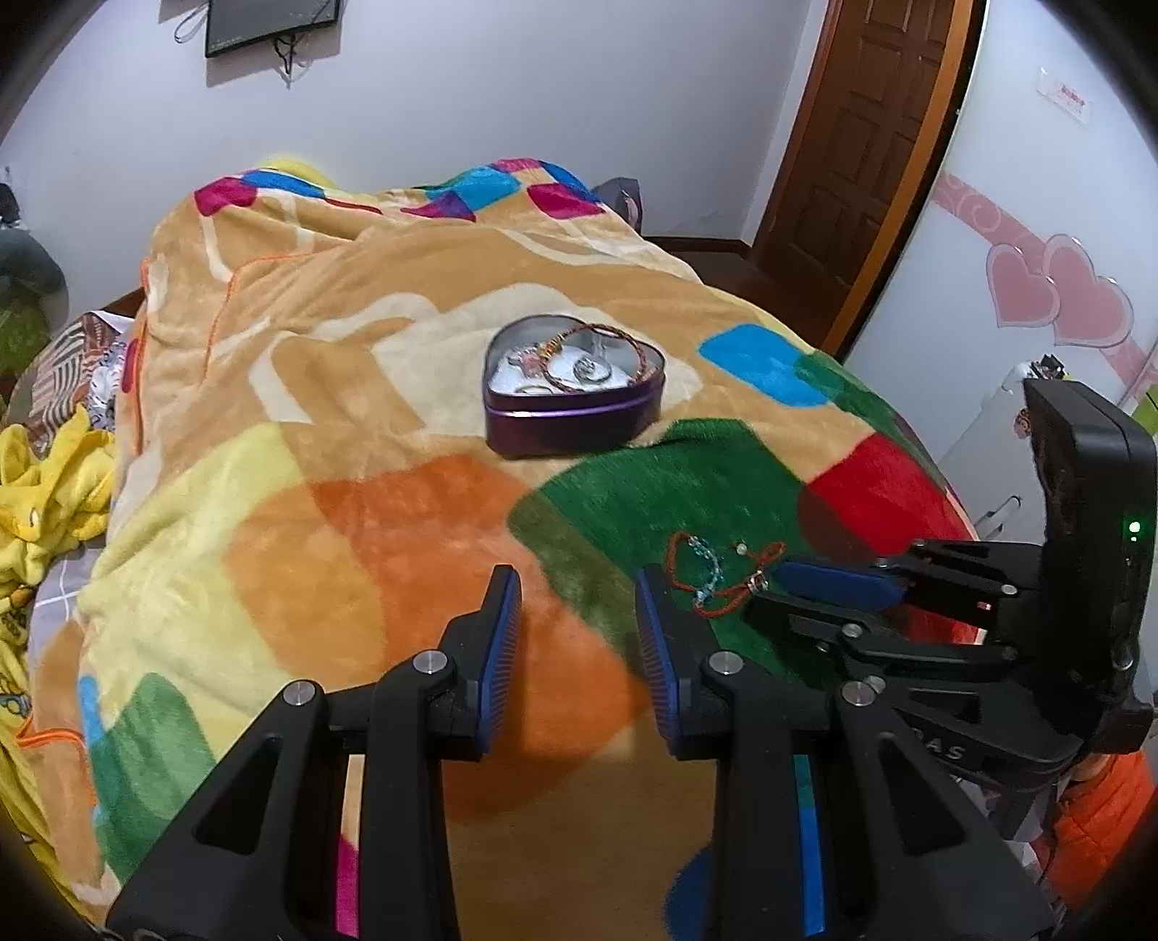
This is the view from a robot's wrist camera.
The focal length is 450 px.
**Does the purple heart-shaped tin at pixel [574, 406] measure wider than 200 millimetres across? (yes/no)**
No

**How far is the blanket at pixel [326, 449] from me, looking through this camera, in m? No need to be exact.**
Roughly 0.17 metres

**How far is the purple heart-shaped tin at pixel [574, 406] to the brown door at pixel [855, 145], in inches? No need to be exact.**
Roughly 79 inches

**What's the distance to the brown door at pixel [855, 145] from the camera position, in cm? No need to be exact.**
Roughly 122 centimetres

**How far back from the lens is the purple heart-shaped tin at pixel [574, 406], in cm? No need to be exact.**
Roughly 21 centimetres

